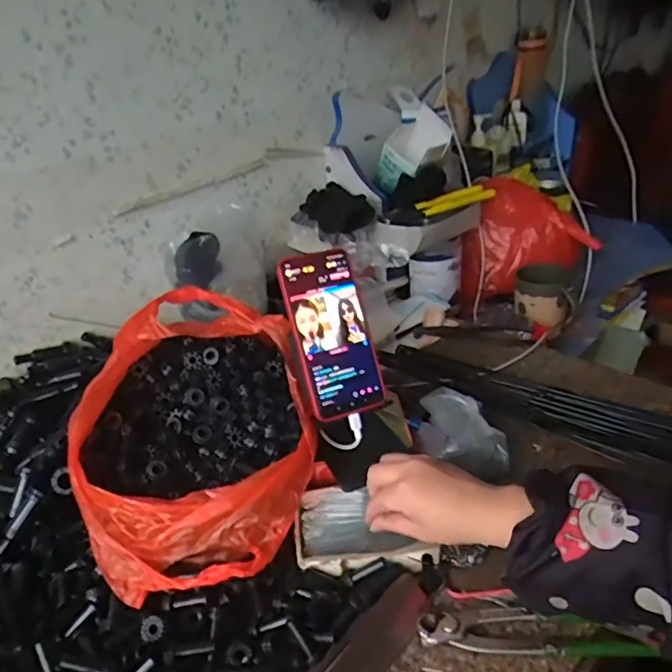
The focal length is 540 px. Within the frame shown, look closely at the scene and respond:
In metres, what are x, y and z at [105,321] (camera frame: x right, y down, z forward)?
(-0.323, -0.021, 0.763)

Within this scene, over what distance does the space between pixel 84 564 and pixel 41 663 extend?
8.0 cm

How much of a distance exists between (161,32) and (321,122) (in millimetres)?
303

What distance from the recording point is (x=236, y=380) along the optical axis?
568 mm

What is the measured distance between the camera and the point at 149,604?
449 millimetres

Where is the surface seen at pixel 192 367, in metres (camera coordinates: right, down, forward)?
(-0.152, 0.033, 0.575)

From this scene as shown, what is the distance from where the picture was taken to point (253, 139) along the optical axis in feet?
2.766

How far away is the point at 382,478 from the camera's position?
0.470 meters

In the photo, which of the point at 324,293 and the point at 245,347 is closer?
the point at 324,293

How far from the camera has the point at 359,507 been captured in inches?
20.95

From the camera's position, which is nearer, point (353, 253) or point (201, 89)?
point (201, 89)

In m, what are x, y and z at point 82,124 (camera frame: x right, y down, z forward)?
(-0.310, -0.259, 0.665)

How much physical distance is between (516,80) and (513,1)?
0.486 ft

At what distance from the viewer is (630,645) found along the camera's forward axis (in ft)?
1.337

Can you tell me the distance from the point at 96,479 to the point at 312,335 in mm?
233

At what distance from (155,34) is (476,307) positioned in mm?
647

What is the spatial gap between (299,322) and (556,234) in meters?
0.629

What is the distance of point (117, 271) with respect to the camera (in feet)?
2.494

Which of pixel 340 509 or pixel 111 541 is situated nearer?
pixel 111 541

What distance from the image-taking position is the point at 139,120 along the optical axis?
0.714 m

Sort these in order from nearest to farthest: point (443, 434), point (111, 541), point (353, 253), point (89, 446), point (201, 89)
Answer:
point (111, 541)
point (89, 446)
point (443, 434)
point (201, 89)
point (353, 253)

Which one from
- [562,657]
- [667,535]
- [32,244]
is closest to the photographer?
[667,535]

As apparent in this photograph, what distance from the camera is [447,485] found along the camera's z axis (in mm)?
435
